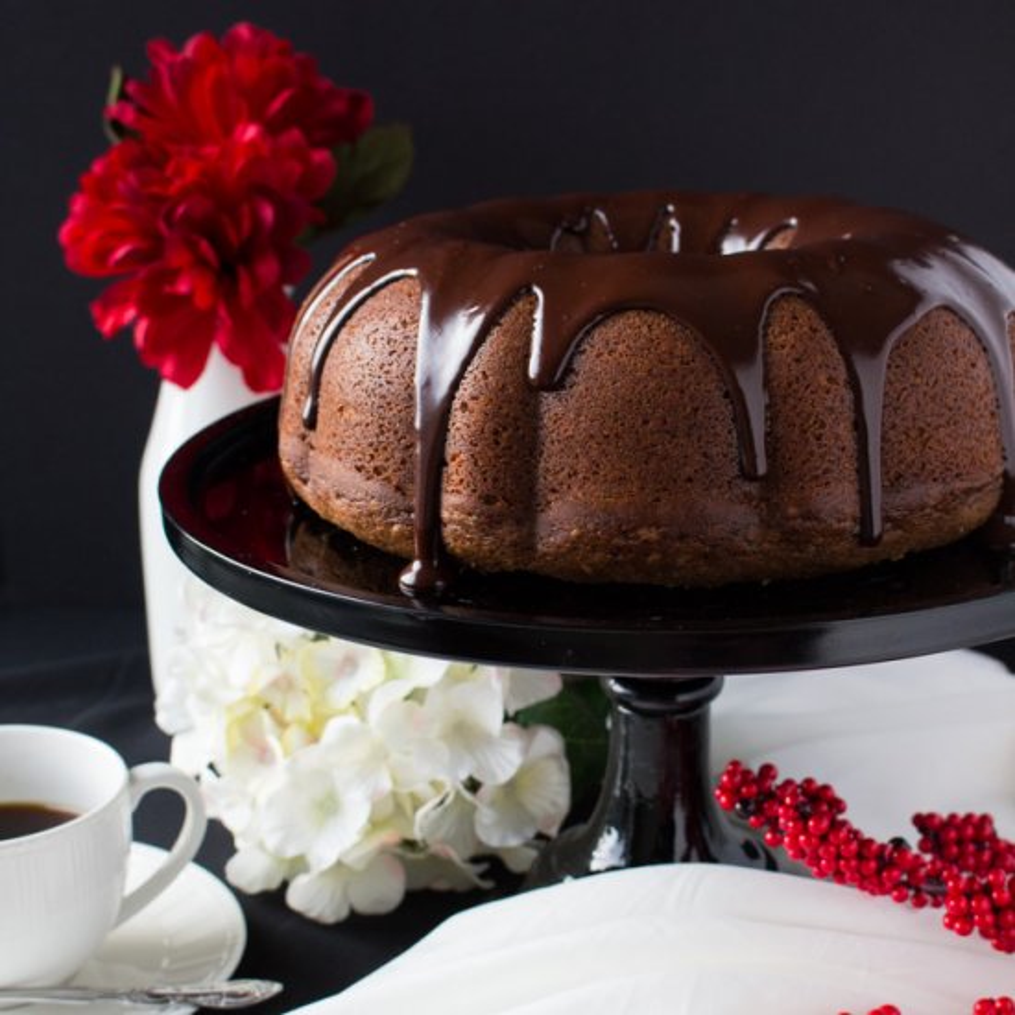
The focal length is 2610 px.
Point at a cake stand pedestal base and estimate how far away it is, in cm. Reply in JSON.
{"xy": [654, 790], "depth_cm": 86.5}
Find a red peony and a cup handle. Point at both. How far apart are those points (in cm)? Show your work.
Red peony: at (211, 202), depth ≈ 95.9 cm
Cup handle: at (185, 835), depth ≈ 84.5 cm
Offset across the image ≈ 21.8 cm
Depth offset = 95.9 - 84.5 = 11.4 cm
Total distance = √(offset across the image² + depth offset²) = √(21.8² + 11.4²) = 24.6 cm
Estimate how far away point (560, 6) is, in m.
1.103
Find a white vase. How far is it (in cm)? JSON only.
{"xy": [154, 537], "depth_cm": 103.5}
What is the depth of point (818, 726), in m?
0.937
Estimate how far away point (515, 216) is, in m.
0.876
